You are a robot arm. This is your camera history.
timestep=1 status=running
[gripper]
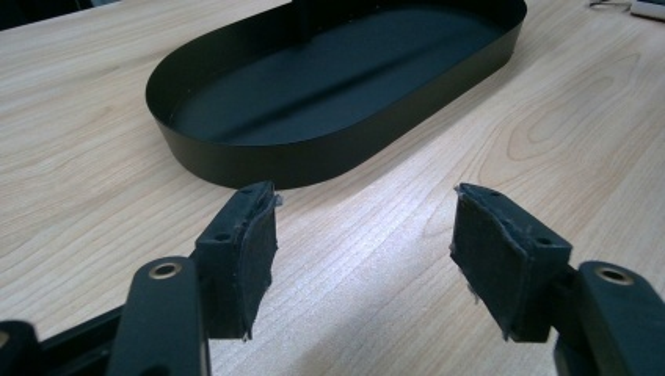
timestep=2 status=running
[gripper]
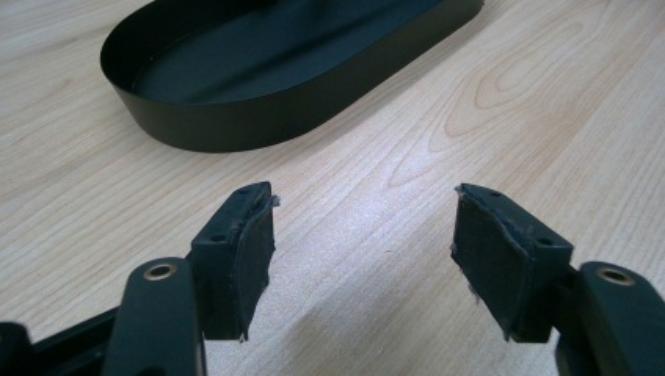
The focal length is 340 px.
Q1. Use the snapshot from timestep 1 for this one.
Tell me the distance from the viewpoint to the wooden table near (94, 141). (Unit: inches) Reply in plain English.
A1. Relative to the camera, the wooden table near (94, 141) sits at a depth of 9 inches.

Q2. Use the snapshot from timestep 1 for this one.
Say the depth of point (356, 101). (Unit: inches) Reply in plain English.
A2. Measured from the camera, point (356, 101) is 9 inches away.

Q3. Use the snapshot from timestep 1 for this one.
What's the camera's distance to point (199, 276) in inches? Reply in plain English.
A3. From the lens, point (199, 276) is about 3 inches away.

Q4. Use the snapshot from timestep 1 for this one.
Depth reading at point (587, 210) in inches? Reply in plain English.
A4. The distance from the camera to point (587, 210) comes out to 6 inches.

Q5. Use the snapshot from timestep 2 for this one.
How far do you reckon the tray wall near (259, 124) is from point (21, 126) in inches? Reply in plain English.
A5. The segment joining the tray wall near (259, 124) and point (21, 126) has a length of 6 inches.

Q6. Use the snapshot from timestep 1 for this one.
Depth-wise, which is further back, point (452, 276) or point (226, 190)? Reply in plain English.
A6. Given point (452, 276) and point (226, 190), the farther one from the lens is point (226, 190).

